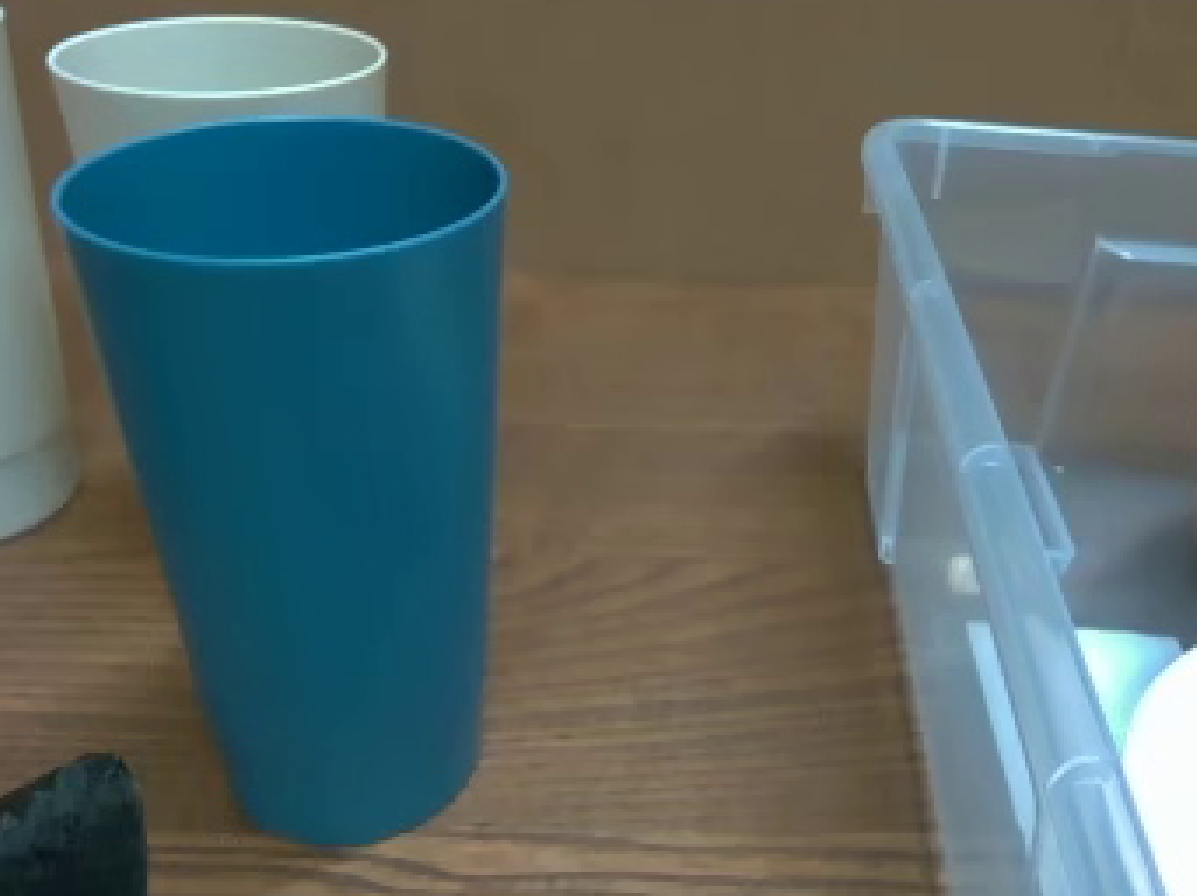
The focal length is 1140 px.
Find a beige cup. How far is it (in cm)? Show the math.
Location: (141, 61)
Opposite edges: (59, 96), (385, 49)
Span in the image = √((385 − 59)² + (96 − 49)²) = 329 px
Actual span ≈ 8.6 cm
Depth = focal length × actual span ÷ span in the image = 1140 × 8.6 ÷ 329 = 29.8 cm
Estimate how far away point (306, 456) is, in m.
0.22
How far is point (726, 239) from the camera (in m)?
0.61
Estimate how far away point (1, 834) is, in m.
0.08
